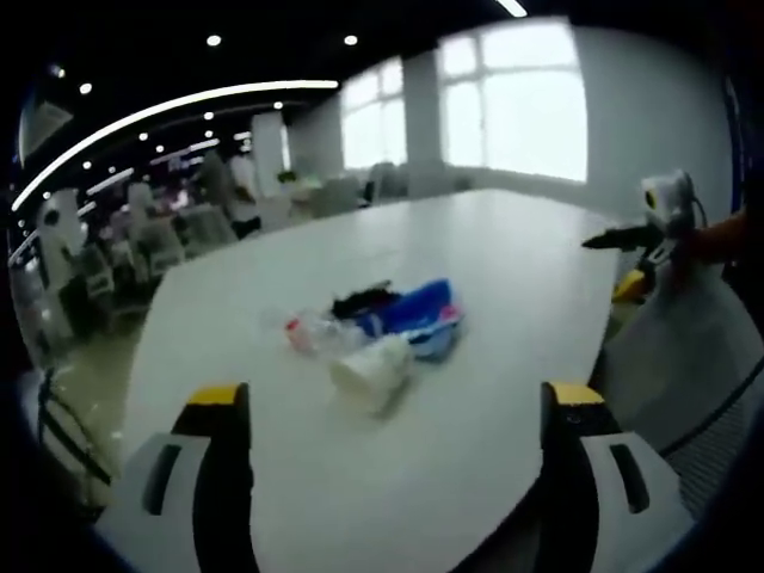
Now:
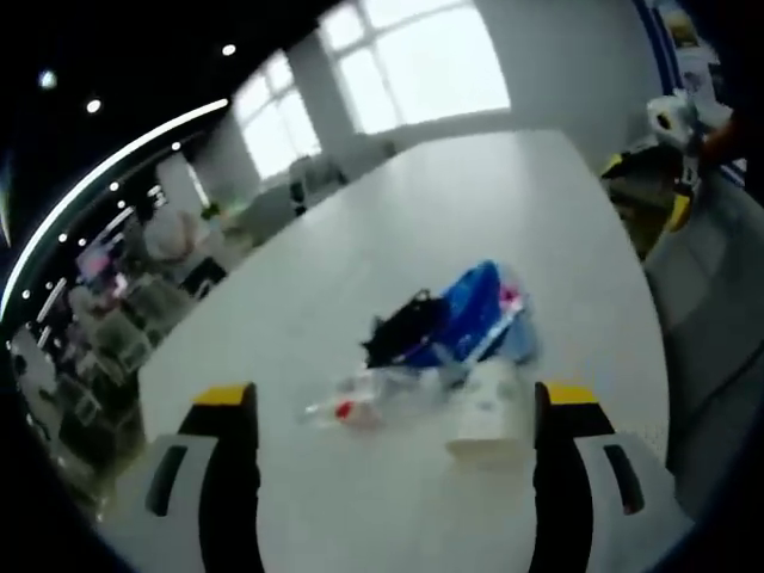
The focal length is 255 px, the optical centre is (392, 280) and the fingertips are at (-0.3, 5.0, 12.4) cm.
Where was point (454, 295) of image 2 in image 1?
[410, 294]
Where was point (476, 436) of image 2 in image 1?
[346, 363]
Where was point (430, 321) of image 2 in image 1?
[376, 300]
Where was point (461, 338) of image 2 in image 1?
[396, 321]
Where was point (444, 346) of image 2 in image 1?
[379, 320]
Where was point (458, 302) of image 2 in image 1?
[406, 297]
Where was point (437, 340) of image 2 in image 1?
[375, 314]
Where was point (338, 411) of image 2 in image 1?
[287, 325]
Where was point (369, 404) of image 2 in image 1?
[308, 327]
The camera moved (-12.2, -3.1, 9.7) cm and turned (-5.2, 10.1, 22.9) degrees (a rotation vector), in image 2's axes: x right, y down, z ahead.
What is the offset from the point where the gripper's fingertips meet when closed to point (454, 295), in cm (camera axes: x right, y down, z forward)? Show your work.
Match in image 1: (410, 294)
Lens distortion: small
Without the rotation = (410, 294) rotated by (5.2, -10.1, -22.9) degrees = (366, 272)
Parallax in x = 366 - 454 = -88 px
Pixels from centre = 366 - 392 = -26 px
Depth = (focal length * move right - pixels from centre * move ahead) / parallax = (255 * (-12.2) - (-26) * 9.7) / (-88) = (-3111 - (-252.2)) / (-88) = -2858.8 / (-88) = 32.5 cm
Right of the camera = (x - centre x) * depth / focal length = (454 - 392) * 32.5 / 255 = 7.9 cm
Down from the camera = (y - centre y) * depth / focal length = (295 - 280) * 32.5 / 255 = 1.9 cm
Offset = (right, down, depth) - fingertips = (7.9, 1.9, 32.5) - (-0.3, 5.0, 12.4) = (8.2, -3.1, 20.1) cm
Would the fingertips close on that exact spot? no
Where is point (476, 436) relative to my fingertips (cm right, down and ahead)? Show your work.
Match in image 1: (346, 363)
Lens distortion: too large to triangulate
Estimated depth: about 15.7 cm
Right of the camera: about 6.3 cm
Down from the camera: about 11.7 cm
Offset = (right, down, depth) - fingertips = (6.3, 11.7, 15.7) - (-0.3, 5.0, 12.4) = (6.6, 6.7, 3.3) cm
Would the fingertips close on that exact spot? no
